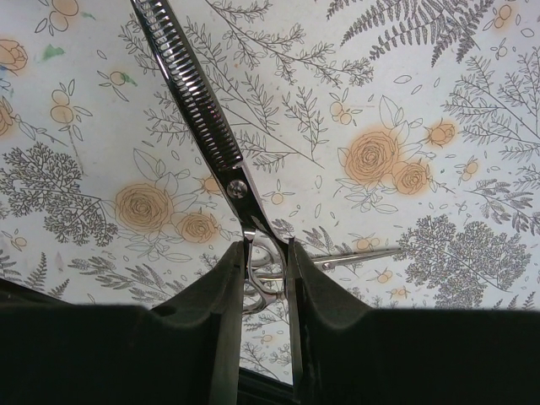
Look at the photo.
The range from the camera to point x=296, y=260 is 4.6 in.
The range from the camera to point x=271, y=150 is 9.2 in.
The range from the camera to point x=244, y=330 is 12.1 in.
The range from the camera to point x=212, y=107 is 4.4 in.
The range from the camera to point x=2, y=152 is 8.1 in.
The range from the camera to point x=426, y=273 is 12.2 in.
